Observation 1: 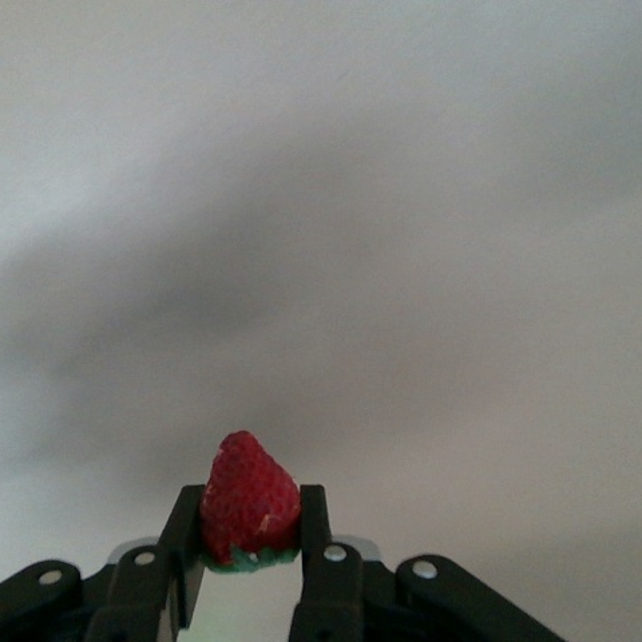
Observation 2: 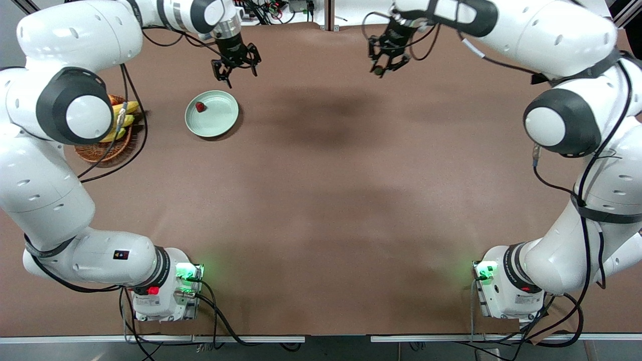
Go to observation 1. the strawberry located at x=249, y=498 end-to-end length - 4 centimetres.
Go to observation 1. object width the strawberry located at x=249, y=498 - 3 centimetres.
